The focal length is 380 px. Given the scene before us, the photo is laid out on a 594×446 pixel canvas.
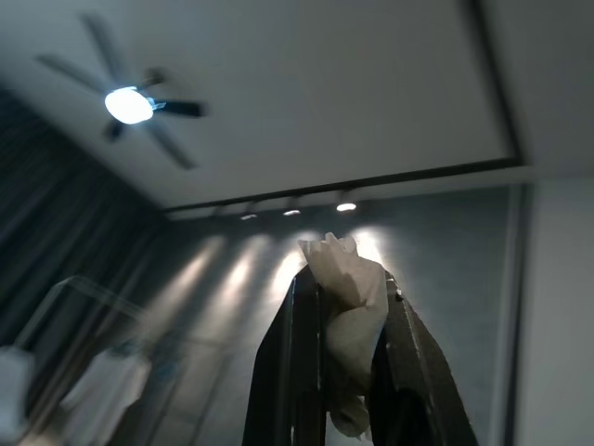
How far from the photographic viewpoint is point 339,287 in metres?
0.084

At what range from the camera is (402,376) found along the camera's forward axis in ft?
0.220

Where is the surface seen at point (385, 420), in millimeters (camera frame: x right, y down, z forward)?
(15, 36, 69)

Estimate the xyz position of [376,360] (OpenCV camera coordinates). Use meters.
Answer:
(0.014, 0.027, 0.074)

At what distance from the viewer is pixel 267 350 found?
0.072m

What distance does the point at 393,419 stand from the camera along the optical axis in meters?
0.067

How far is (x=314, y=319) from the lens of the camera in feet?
0.243

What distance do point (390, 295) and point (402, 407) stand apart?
23 mm

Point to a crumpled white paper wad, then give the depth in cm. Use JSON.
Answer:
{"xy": [349, 298], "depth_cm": 8.3}

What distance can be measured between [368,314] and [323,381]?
0.69 inches

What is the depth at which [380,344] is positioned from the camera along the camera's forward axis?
0.074 m

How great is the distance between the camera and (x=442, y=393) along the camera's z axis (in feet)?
0.219

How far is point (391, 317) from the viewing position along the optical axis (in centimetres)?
7.7
